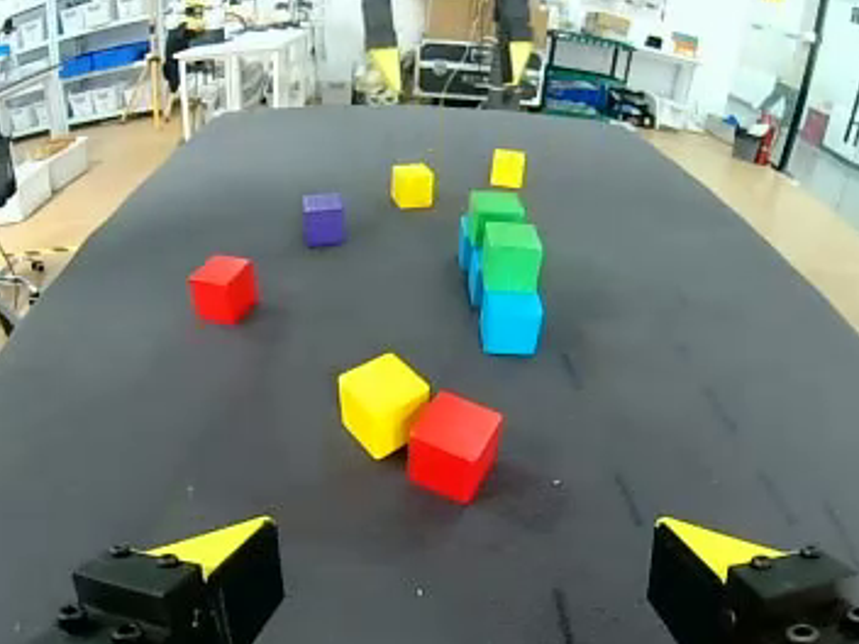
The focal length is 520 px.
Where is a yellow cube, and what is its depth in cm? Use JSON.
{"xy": [384, 393], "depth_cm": 21.6}
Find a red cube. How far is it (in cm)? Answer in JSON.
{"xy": [455, 437], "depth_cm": 20.3}
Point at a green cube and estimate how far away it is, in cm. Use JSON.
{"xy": [513, 252], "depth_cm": 27.6}
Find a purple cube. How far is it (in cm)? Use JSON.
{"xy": [318, 206], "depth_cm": 35.8}
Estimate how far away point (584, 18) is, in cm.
383.5
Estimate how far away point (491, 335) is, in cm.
28.8
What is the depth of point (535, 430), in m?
0.253
